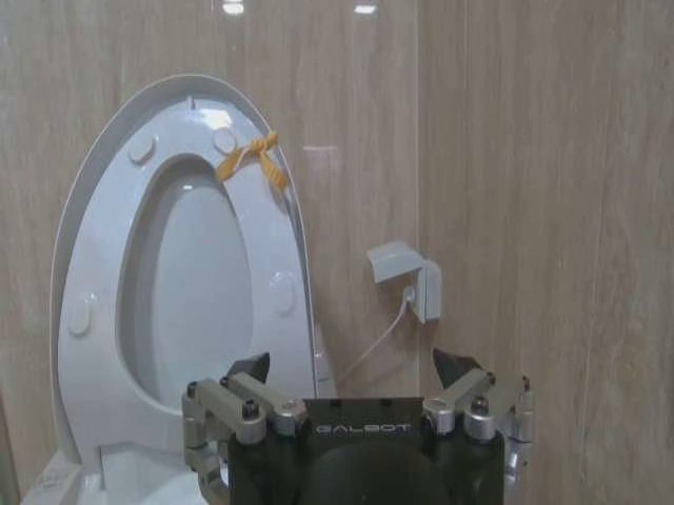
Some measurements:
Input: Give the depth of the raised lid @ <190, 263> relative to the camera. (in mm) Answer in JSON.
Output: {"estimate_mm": 566}
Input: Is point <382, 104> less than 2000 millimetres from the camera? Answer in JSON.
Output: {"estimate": true}
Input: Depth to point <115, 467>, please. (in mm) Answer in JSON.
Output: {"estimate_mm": 511}
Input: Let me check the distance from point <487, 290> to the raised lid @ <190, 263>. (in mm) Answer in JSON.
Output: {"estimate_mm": 489}
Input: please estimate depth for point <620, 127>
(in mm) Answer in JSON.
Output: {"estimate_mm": 306}
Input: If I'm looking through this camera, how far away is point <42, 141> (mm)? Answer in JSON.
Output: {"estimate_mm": 756}
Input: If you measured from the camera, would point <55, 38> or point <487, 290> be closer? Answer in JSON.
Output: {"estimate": "point <487, 290>"}
